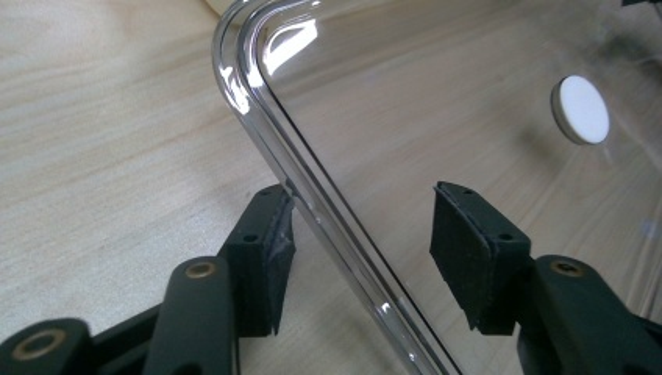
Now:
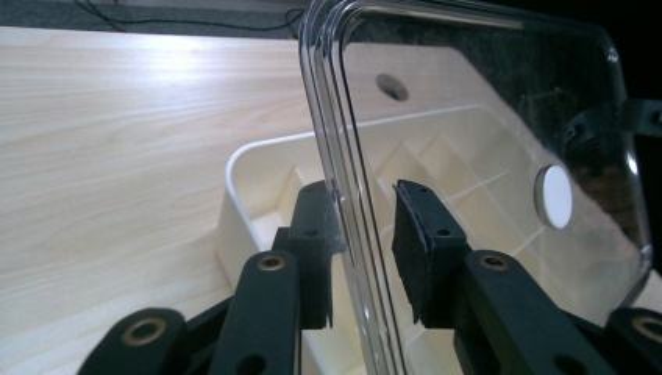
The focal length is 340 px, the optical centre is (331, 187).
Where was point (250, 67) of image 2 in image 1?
out of view
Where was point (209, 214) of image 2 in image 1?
out of view
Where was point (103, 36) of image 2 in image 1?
out of view
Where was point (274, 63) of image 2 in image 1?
out of view
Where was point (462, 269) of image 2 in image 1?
on the gripper
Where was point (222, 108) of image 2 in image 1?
out of view
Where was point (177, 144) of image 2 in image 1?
out of view
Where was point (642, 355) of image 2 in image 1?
on the gripper
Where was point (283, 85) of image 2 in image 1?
out of view
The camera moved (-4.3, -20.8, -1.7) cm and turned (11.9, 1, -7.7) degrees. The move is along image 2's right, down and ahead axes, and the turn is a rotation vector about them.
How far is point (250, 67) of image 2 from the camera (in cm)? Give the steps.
Match in image 1: out of view, so can't triangulate
Estimated depth ≈ 34.0 cm
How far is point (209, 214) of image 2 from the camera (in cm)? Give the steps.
Match in image 1: out of view, so can't triangulate
Estimated depth ≈ 23.6 cm
